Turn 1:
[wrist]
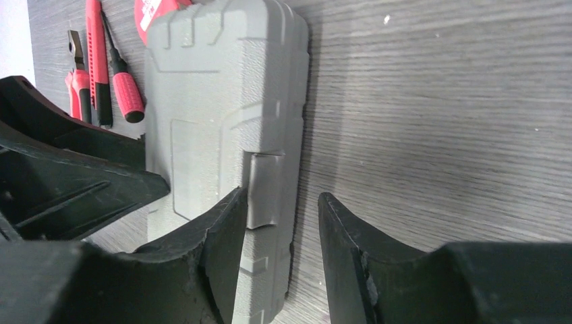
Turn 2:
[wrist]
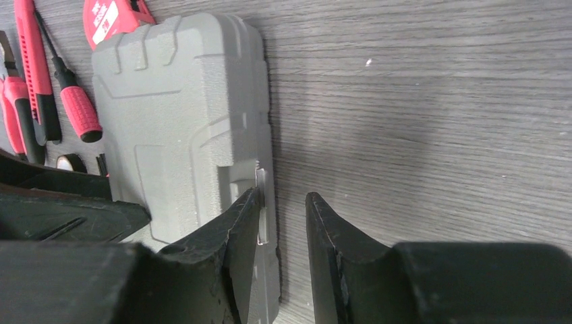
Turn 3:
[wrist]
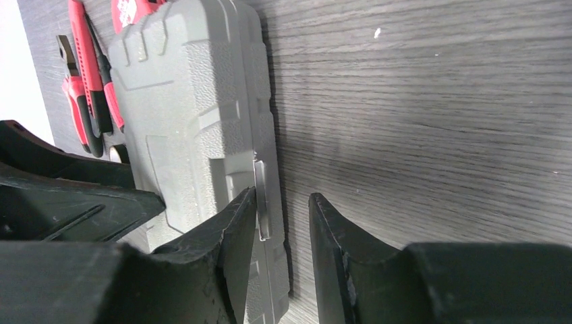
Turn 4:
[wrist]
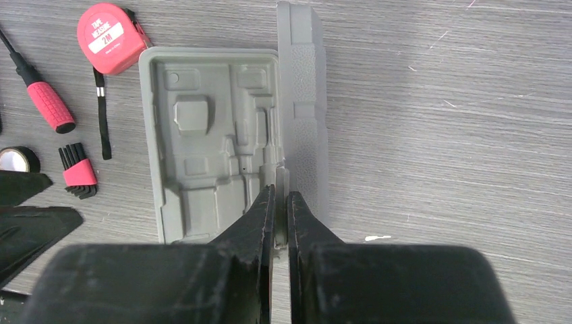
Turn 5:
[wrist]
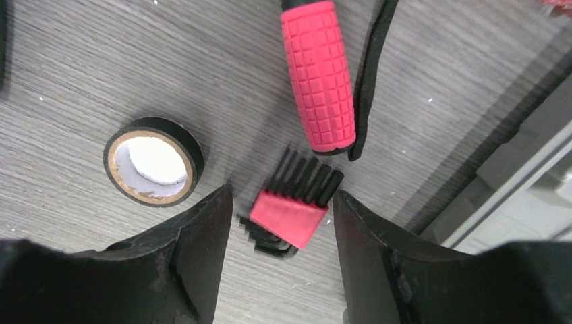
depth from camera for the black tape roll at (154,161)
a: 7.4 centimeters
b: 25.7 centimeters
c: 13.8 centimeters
c

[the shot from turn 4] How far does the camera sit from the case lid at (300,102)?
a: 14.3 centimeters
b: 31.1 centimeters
a

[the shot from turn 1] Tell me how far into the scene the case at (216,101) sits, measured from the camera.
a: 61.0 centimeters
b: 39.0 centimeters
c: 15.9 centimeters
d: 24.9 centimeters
c

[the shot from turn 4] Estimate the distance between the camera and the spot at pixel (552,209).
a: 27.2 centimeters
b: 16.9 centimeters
a

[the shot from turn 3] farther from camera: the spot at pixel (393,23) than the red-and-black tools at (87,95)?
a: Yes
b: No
b

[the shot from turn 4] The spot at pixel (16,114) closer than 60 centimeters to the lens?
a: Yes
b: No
a

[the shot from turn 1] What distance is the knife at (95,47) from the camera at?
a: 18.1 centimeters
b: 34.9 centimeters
b

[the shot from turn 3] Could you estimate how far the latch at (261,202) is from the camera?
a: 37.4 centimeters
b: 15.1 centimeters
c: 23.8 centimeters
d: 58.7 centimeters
b

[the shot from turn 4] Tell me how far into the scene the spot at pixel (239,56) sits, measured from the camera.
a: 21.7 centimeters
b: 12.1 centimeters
a

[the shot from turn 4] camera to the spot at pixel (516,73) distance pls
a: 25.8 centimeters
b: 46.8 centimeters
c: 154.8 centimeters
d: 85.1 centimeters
a

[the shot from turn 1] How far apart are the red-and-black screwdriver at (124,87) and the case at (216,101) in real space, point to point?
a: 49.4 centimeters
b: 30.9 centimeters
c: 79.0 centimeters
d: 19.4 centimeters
d

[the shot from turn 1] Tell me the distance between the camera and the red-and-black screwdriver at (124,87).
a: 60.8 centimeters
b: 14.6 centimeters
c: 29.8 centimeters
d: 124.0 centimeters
c

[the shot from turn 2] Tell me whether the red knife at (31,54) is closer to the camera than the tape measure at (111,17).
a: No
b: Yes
a

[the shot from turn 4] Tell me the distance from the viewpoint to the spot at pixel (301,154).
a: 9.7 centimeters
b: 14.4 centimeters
b

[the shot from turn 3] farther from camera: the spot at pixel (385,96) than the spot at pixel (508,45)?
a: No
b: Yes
b

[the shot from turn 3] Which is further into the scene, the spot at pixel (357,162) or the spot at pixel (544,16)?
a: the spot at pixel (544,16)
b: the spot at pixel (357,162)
b

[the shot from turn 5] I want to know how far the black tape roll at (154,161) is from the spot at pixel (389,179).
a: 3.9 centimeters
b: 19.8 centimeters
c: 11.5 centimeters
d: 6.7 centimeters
c

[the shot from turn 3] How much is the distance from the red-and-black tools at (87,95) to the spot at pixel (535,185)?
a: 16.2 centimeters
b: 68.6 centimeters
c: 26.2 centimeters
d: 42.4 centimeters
d

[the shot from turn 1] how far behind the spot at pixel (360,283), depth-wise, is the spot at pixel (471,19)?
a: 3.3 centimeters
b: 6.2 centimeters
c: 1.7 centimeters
b

